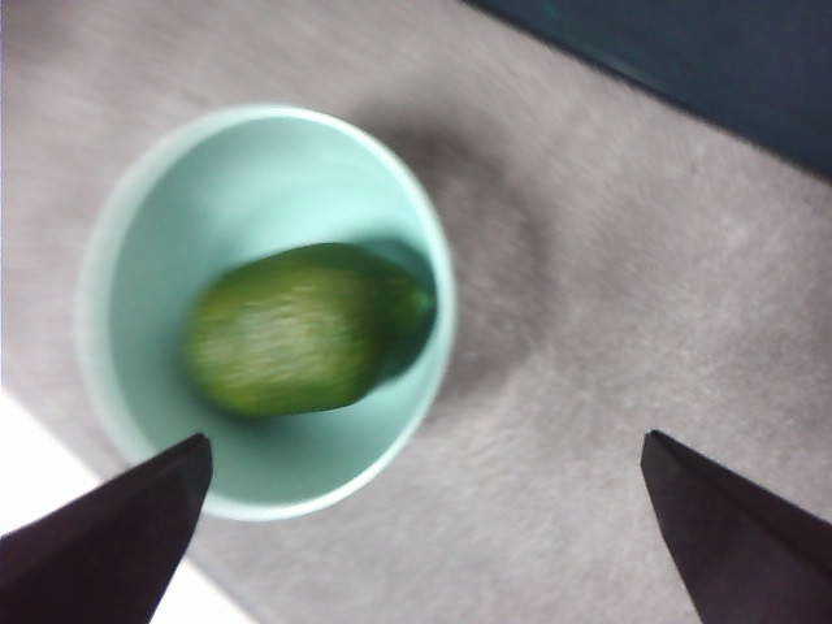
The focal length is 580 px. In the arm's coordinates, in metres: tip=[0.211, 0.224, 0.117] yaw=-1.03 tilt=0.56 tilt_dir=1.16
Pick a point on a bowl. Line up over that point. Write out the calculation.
Bowl: pixel (144, 195)
Going straight down, the gripper lands at: (511, 413)
Offset right in the picture ≈ -0.102 m
Offset up in the picture ≈ 0.068 m
Picture right, in the arm's axes = (cos(yaw), sin(yaw)) = (cos(-1.03), sin(-1.03)) = (0.515, -0.857)
Picture up, in the arm's axes = (-sin(yaw), cos(yaw)) = (0.857, 0.515)
Move = offset right × picture right + offset up × picture up = -0.102 × (0.515, -0.857) + 0.068 × (0.857, 0.515) = (0.006, 0.122) m
Target = tip + move = (0.211, 0.224) + (0.006, 0.122) = (0.217, 0.346) m
Length of the move = √(0.006² + 0.122²) = 0.122 m
Lined up already (within 0.02 m)? 0.122 ≥ 0.02, so no
